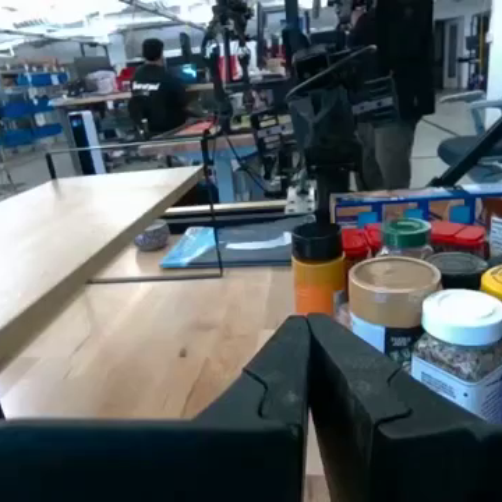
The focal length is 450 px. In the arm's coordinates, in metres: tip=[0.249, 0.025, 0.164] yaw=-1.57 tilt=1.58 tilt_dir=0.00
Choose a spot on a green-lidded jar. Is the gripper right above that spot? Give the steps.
Green-lidded jar: pixel (405, 232)
Spot straight below the gripper: below the image
Gap right in the image ≈ 0.098 m
Gap up in the image ≈ 0.265 m
Image right, in the arm's axes = (cos(yaw), sin(yaw)) = (cos(-1.57), sin(-1.57)) = (0.001, -1.000)
Image up, in the arm's axes = (-sin(yaw), cos(yaw)) = (1.000, 0.001)
Move = gap right * image right + gap up * image up = 0.098 * (0.001, -1.000) + 0.265 * (1.000, 0.001) = (0.265, -0.098) m
Goal = tip + move = (0.249, 0.025) + (0.265, -0.098) = (0.514, -0.073) m
Distance to move = sqrt(0.265^2 + (-0.098)^2) = 0.283 m
Lined up (within 0.02 m)? 0.283 >= 0.02, so no
